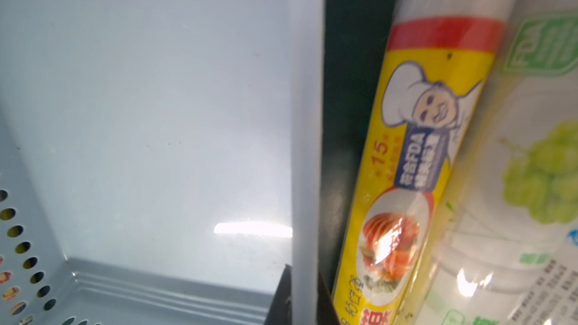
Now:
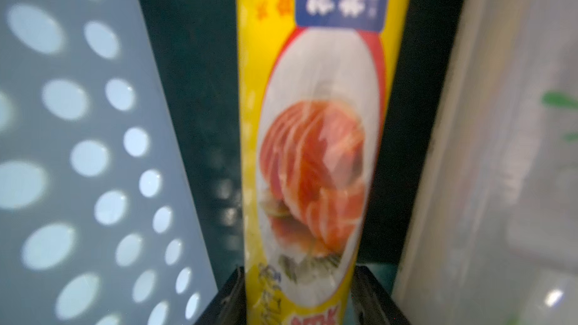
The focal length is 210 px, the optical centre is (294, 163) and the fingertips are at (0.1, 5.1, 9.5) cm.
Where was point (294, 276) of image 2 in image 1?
[370, 287]
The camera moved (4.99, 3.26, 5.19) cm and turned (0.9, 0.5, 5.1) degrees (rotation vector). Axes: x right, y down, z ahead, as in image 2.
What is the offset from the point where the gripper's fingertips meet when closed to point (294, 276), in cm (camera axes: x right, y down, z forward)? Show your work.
In image 1: (370, 287)
Lens distortion: small
Corrected for the turn = (370, 287) rotated by (-0.9, -0.5, -5.1) degrees = (380, 284)
Shift in x = 380 - 294 = 86 px
Pixels from centre = 380 - 294 = 86 px
Depth = (focal length * move right - pixels from centre * move ahead) / shift = (210 * 4.99 - 86 * 5.19) / 86 = (1047.9 - 446.34) / 86 = 601.56 / 86 = 7.0 cm
Right of the camera: about 0.0 cm
Down from the camera: about 3.5 cm
From the fingertips = (right, down, depth) - fingertips = (0.0, 3.5, 7.0) - (0.1, 5.1, 9.5) = (-0.1, -1.6, -2.5) cm
Between the fingers? no
